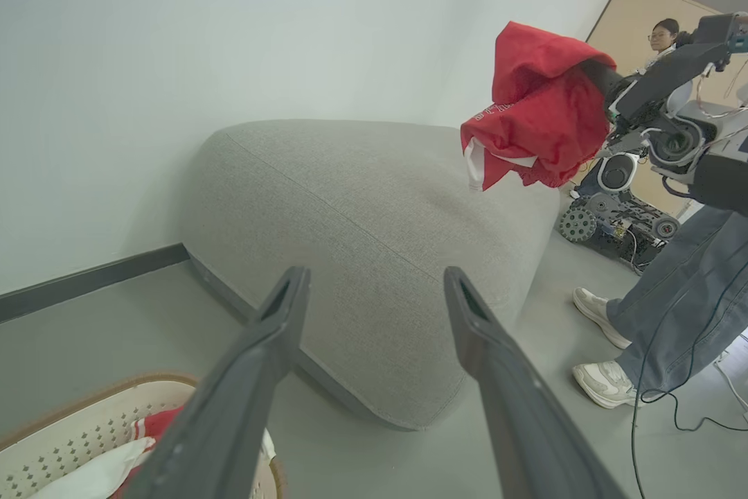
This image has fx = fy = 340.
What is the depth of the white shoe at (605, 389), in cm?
80.6
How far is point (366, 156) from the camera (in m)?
0.55
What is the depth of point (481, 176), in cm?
43.1
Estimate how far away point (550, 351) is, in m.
0.93
